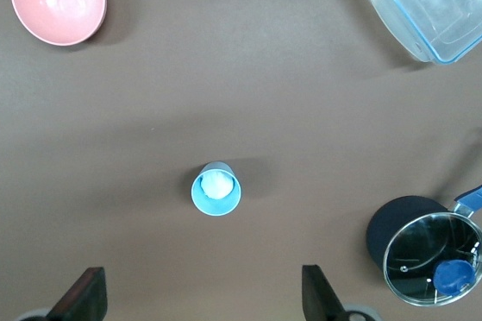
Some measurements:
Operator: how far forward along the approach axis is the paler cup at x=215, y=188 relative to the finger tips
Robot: 0.404 meters.
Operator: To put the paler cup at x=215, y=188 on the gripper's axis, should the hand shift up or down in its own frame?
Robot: Down.
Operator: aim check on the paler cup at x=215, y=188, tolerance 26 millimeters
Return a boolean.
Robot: False
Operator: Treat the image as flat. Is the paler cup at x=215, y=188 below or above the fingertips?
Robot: Above.
